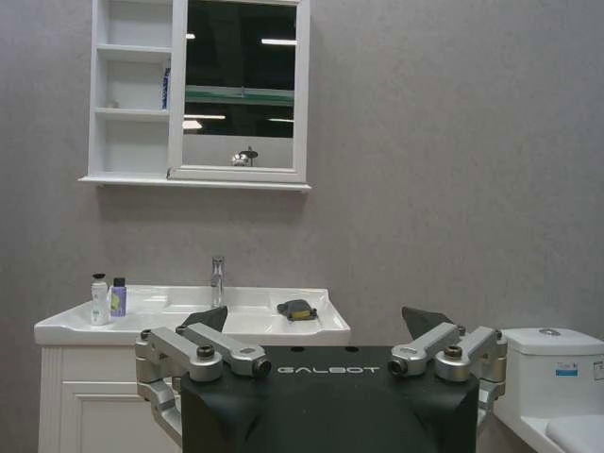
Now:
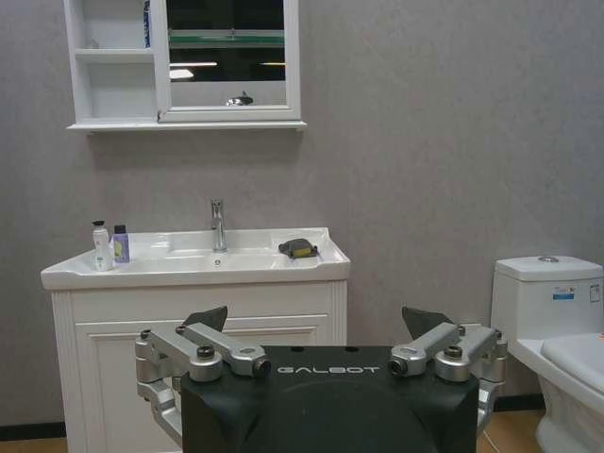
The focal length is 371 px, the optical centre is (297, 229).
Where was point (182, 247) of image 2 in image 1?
[180, 302]
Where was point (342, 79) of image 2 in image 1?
[346, 147]
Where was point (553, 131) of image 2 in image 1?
[549, 204]
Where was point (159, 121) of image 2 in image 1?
[168, 177]
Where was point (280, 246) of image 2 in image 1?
[279, 307]
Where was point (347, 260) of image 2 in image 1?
[347, 328]
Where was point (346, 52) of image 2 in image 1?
[352, 122]
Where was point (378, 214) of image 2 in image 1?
[378, 278]
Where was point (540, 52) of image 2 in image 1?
[534, 131]
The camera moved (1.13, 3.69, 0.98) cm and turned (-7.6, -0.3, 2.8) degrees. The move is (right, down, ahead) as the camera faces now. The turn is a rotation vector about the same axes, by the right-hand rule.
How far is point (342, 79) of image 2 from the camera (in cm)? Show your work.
In image 1: (346, 147)
Lens distortion: small
Without the rotation = (346, 147) rotated by (7.6, 0.3, -2.8) degrees = (345, 91)
Parallax in y = 91 - 79 = 12 px
Pixels from centre = 91 - 229 = -138 px
Depth = (focal length * move down - pixels from centre * move ahead) / parallax = (371 * 3.69 - (-138) * 0.98) / 12 = (1368.99 - (-135.24)) / 12 = 1504.23 / 12 = 125.4 cm
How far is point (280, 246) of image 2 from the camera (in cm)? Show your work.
In image 1: (279, 307)
Lens distortion: small
Without the rotation = (279, 307) rotated by (7.6, 0.3, -2.8) degrees = (284, 257)
Parallax in y = 257 - 246 = 11 px
Pixels from centre = 257 - 229 = 28 px
Depth = (focal length * move down - pixels from centre * move ahead) / parallax = (371 * 3.69 - 28 * 0.98) / 11 = (1368.99 - 27.44) / 11 = 1341.55 / 11 = 122.0 cm
